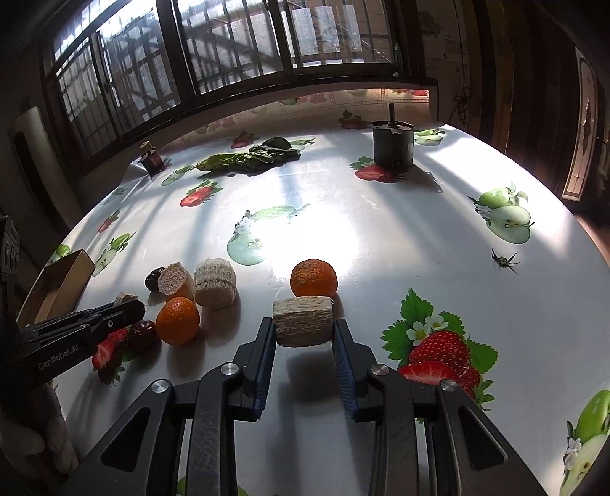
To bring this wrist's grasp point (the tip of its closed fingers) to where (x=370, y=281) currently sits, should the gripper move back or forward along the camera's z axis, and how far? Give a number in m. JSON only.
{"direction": "forward", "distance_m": 0.034}

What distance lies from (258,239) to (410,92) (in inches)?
19.88

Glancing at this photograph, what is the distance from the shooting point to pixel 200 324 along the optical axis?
0.533ft

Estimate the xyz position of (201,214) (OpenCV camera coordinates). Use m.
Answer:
(-0.128, -0.062, 0.278)

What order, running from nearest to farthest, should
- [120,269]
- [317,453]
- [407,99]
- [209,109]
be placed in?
[317,453] → [120,269] → [407,99] → [209,109]

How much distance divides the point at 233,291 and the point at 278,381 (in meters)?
0.071

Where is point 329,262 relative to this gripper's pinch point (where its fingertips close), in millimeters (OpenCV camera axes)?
(21, -37, 55)

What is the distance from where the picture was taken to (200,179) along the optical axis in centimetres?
38.2

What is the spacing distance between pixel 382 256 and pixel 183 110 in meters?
1.514

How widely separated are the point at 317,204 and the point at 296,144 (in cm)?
23.7

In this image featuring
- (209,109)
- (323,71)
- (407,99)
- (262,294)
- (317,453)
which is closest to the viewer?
(317,453)

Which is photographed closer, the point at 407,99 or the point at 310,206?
the point at 310,206

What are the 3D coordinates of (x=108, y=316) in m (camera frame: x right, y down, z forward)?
(-0.145, 0.039, 0.128)

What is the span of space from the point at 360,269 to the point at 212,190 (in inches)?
10.48

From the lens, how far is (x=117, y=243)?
11.37 inches

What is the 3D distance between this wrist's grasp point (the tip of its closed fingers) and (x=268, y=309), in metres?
0.042

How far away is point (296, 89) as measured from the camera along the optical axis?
0.915 meters

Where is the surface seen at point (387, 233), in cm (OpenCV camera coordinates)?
(7.6, -2.6, 19.5)

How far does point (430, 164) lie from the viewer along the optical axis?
0.928 ft

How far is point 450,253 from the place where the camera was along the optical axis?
16.6 centimetres

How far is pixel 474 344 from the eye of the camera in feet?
0.365

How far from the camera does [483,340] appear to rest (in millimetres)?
111

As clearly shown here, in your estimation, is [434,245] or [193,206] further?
[193,206]

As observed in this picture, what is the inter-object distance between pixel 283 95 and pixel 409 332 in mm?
1198

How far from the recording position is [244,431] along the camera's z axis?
0.342ft

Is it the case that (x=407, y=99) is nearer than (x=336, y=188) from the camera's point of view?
No

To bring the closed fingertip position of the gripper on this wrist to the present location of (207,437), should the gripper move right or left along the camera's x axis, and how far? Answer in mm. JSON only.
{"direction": "left", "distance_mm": 25}
